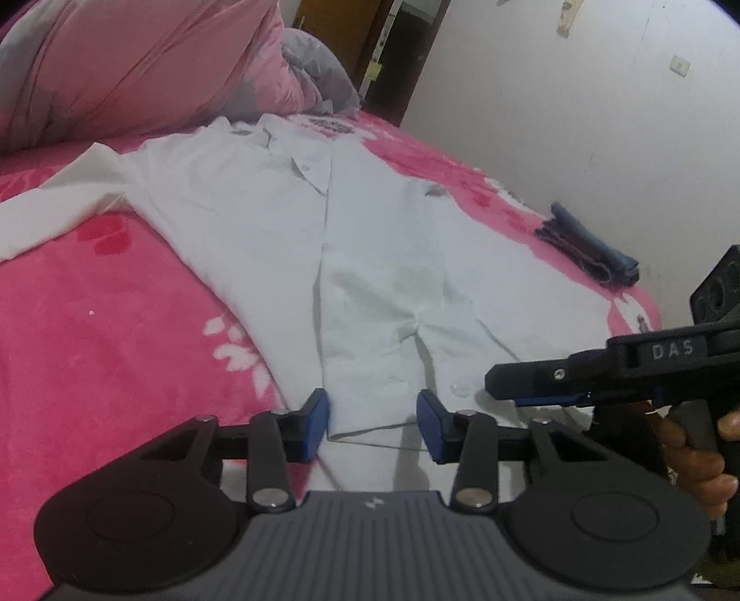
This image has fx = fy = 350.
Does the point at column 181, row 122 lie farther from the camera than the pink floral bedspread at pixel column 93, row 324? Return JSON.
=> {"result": true}
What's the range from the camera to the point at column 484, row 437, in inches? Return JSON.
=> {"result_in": 3.4}
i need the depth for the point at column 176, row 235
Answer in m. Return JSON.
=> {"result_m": 0.231}
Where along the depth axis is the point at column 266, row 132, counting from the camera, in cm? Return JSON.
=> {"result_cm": 46.2}
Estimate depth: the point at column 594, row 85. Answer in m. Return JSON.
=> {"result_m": 1.020}
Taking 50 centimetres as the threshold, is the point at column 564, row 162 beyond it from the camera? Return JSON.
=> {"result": true}
